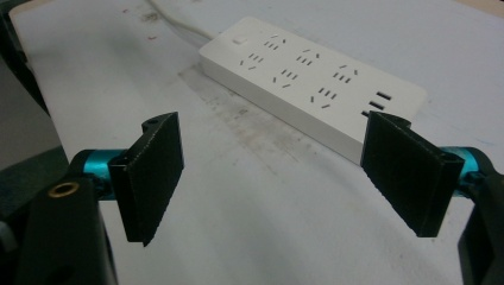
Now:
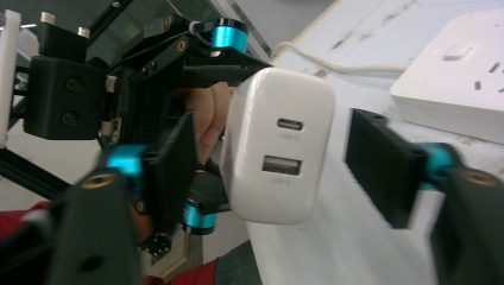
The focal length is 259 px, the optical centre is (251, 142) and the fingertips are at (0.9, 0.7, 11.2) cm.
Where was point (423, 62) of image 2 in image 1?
[222, 38]
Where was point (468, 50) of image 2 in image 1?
[245, 40]
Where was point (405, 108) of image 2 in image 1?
[206, 66]
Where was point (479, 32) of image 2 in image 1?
[252, 32]
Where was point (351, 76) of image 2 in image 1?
[177, 29]
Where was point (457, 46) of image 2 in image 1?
[240, 36]
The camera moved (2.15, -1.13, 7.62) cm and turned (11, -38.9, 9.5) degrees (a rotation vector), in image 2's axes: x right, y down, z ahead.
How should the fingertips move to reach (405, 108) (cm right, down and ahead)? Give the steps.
Match in image 1: (206, 66)
Lens distortion: small, but the parallax is too slight for a reliable depth
Estimated depth ≈ 18.8 cm
Right of the camera = (x - centre x) * depth / focal length = (405 - 251) * 18.8 / 259 = 11.2 cm
Down from the camera = (y - centre y) * depth / focal length = (108 - 142) * 18.8 / 259 = -2.5 cm
Offset = (right, down, depth) - fingertips = (11.2, -2.5, 18.8) - (0.9, 0.7, 11.2) = (10.3, -3.2, 7.6) cm
Would closing now pinch that exact spot? no
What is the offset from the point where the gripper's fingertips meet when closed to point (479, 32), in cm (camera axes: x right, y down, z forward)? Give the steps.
Match in image 1: (252, 32)
Lens distortion: small
With the camera's turn undone = (252, 32) rotated by (-11, 38.9, -9.5) degrees = (433, 54)
Parallax in x = 433 - 479 = -46 px
Pixels from centre = 433 - 251 = 182 px
Depth = (focal length * move right - pixels from centre * move ahead) / parallax = (259 * 2.15 - 182 * 7.62) / (-46) = (556.85 - 1386.84) / (-46) = -829.99 / (-46) = 18.0 cm
Right of the camera ≈ 16.0 cm
Down from the camera ≈ -7.7 cm
Offset = (right, down, depth) - fingertips = (16.0, -7.7, 18.0) - (0.9, 0.7, 11.2) = (15.1, -8.4, 6.8) cm
Would closing now pinch that exact spot? no
